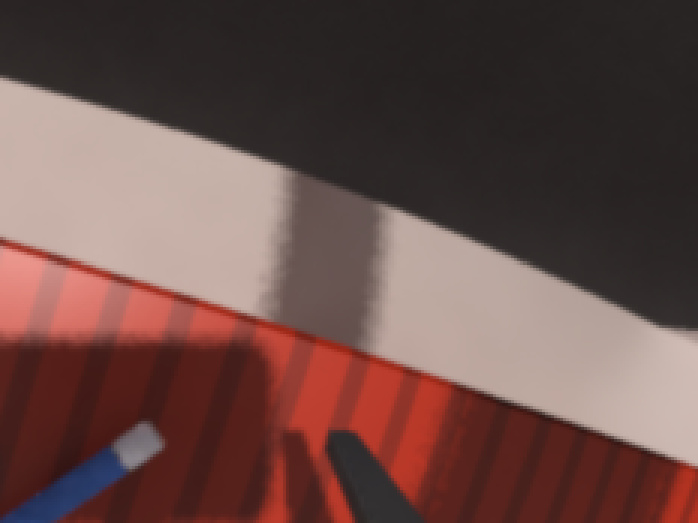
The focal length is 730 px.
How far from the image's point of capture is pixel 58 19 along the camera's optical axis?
0.596m

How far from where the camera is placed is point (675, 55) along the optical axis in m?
0.398

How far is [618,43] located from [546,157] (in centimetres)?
23.4

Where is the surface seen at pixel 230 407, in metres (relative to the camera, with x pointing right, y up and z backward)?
(-0.028, -0.035, -0.174)

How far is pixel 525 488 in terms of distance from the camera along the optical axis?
0.207m

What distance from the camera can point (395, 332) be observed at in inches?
40.37

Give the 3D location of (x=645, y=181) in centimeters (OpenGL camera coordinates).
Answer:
(26.2, 7.1, -61.1)

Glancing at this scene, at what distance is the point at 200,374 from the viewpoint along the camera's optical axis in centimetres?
17.2

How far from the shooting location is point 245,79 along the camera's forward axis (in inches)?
26.03

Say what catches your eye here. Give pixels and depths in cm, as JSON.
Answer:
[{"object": "pen", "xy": [22, 521], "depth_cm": 14.7}]

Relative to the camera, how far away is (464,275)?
3.506 ft

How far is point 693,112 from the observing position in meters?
0.457
